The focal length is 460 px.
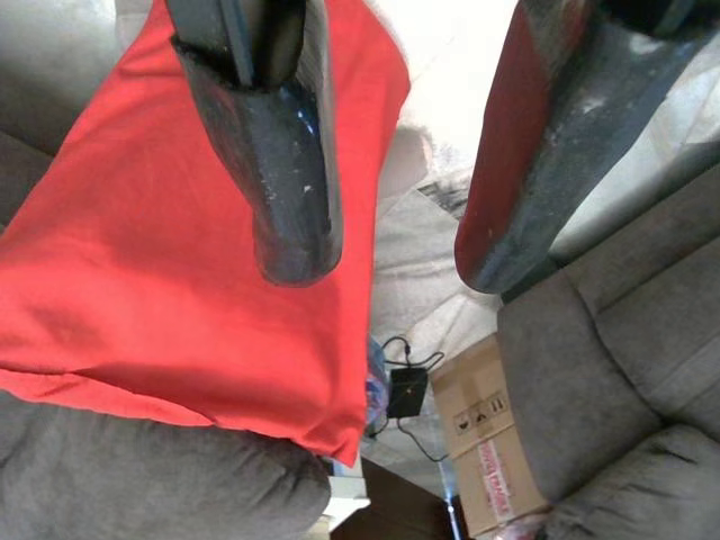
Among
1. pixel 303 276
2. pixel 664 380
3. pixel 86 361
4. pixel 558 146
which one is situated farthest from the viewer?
pixel 664 380

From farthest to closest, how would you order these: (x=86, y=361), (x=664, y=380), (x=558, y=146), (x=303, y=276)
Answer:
(x=664, y=380) > (x=86, y=361) > (x=303, y=276) > (x=558, y=146)

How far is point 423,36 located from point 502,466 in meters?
0.780

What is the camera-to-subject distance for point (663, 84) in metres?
0.066

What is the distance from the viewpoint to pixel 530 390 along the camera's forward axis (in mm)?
867

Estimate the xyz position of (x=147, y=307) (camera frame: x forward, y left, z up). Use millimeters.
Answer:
(317, 150, -27)

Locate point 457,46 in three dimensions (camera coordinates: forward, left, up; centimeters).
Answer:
(62.7, -12.9, 30.7)

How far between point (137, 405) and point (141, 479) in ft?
0.226

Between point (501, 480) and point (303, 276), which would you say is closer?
point (303, 276)

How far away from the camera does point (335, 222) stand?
8.1 centimetres

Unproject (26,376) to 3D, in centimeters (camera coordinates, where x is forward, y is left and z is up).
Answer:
(28.1, 20.9, -6.6)

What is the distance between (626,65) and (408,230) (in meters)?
0.804

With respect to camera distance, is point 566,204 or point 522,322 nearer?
point 566,204

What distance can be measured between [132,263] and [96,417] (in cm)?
12.2

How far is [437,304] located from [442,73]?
1.533 ft

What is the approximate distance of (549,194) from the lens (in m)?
0.067

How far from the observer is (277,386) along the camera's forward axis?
0.360 meters

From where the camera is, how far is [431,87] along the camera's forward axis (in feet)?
2.225

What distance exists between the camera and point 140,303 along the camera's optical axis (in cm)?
31.4

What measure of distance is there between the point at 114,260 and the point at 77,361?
0.228 ft

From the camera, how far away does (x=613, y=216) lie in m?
0.878

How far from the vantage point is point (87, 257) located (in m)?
0.304
